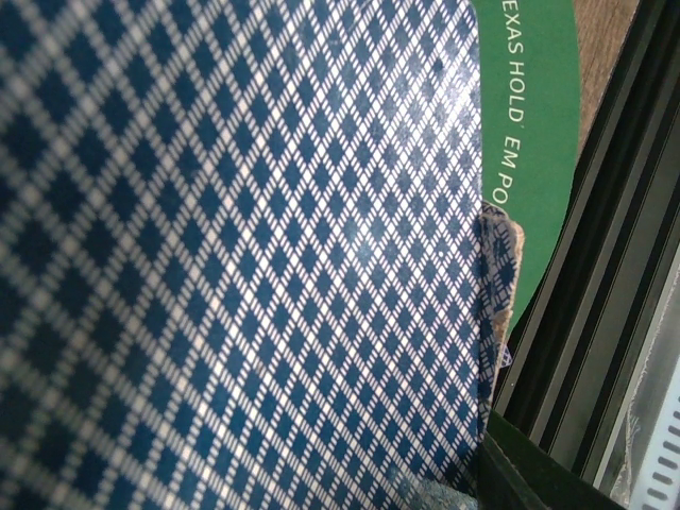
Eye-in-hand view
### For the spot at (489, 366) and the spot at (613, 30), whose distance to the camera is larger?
The spot at (613, 30)

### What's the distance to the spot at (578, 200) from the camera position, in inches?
11.0 inches

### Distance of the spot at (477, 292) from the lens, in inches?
2.3 inches

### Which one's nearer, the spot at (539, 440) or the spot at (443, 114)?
The spot at (443, 114)

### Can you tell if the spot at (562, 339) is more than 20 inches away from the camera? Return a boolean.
False

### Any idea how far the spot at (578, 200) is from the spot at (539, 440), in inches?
6.3 inches

